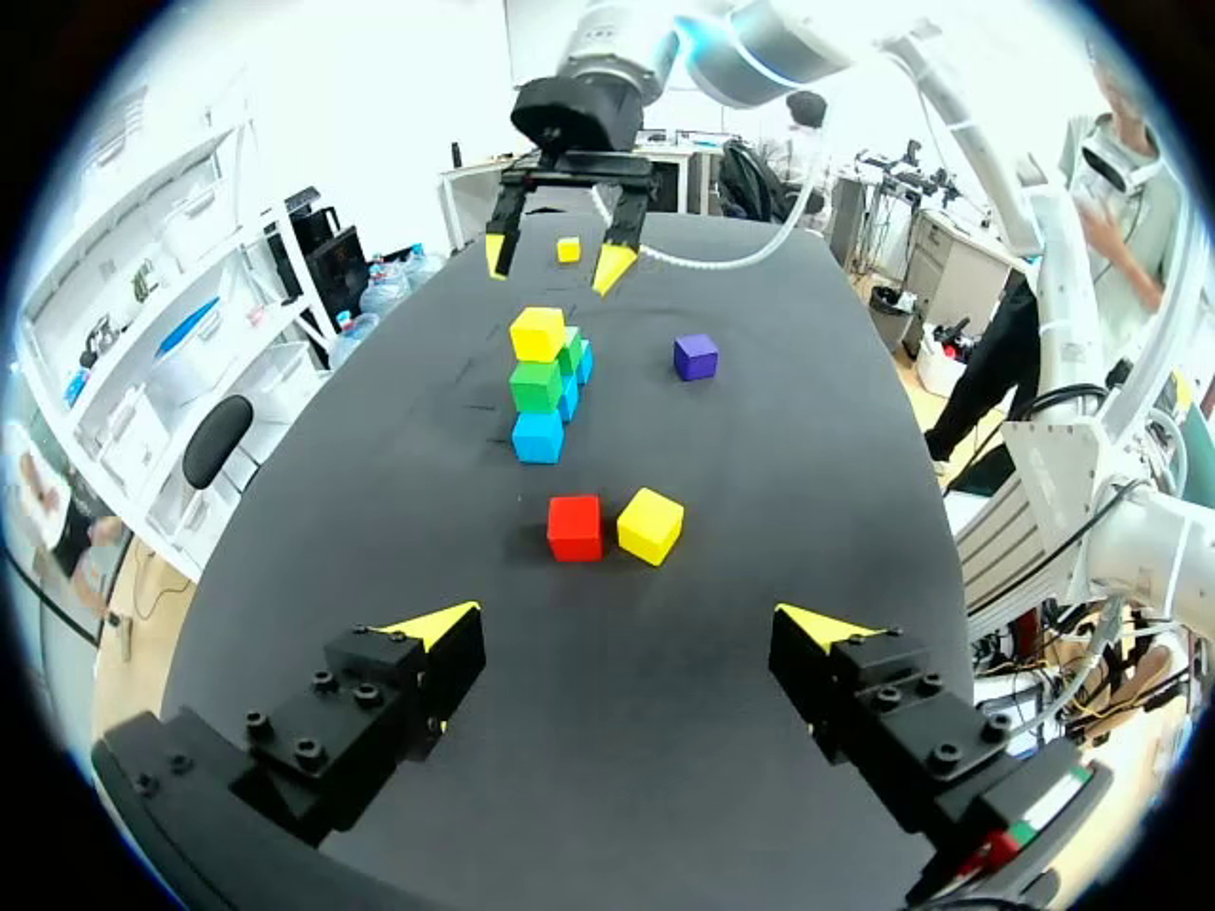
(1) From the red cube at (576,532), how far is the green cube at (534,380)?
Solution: 11.4 cm.
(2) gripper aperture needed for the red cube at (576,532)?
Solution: 3.2 cm.
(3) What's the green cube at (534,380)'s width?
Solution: 3.6 cm.
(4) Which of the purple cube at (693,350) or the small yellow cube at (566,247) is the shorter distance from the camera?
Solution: The purple cube.
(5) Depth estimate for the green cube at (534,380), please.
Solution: 27.5 cm.
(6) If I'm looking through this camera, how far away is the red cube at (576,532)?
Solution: 23.5 cm.
